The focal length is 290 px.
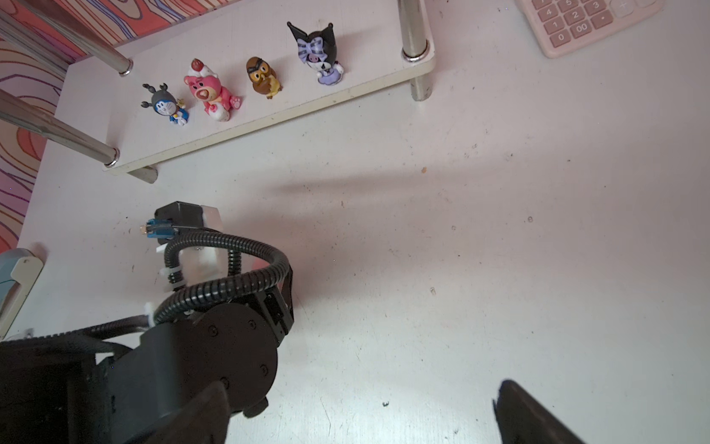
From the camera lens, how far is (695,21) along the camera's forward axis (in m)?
0.311

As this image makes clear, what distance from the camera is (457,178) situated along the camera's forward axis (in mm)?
343

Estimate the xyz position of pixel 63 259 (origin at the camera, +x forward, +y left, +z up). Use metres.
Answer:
(0.519, 0.521, -0.063)

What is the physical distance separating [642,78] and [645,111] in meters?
0.038

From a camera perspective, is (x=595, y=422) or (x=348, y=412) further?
(x=348, y=412)

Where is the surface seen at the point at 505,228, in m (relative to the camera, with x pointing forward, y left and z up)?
(0.311, -0.166, -0.007)

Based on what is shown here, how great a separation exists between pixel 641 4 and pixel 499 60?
5.88 inches

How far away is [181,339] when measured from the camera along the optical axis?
145 mm

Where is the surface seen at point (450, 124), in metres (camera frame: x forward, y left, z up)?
(0.365, -0.121, 0.115)

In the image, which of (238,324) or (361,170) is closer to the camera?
(238,324)

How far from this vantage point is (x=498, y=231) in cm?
31.3

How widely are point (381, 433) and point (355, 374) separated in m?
0.060

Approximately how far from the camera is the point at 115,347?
0.172 m

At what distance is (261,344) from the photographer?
180mm

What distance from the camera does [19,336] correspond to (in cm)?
49.8

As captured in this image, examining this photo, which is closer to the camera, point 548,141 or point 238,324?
point 238,324

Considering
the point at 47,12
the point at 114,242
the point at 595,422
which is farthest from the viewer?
the point at 114,242

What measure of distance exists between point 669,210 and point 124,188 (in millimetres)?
756

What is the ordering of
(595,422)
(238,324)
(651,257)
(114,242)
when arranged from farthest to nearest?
(114,242)
(651,257)
(595,422)
(238,324)

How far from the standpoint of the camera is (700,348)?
23.7 centimetres

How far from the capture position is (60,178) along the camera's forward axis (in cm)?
58.6

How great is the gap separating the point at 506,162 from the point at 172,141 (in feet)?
1.458

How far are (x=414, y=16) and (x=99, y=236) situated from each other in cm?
58.9
